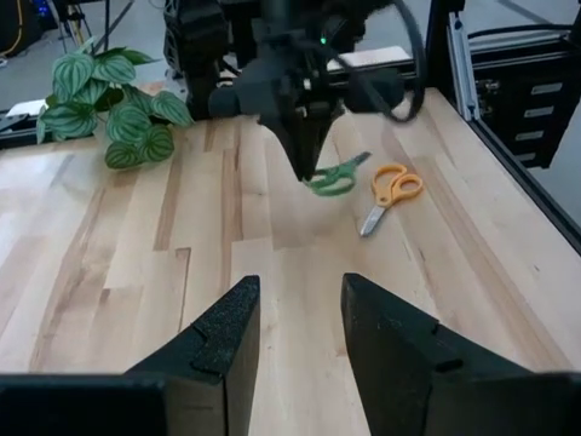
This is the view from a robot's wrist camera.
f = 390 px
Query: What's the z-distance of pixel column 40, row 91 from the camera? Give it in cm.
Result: 320 cm
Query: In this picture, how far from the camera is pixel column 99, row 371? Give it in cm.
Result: 32 cm
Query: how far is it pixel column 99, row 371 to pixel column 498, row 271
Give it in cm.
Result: 36 cm
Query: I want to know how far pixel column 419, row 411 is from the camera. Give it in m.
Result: 0.06 m
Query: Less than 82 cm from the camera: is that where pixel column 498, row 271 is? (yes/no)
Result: yes
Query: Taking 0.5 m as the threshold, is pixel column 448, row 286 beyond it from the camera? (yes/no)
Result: no
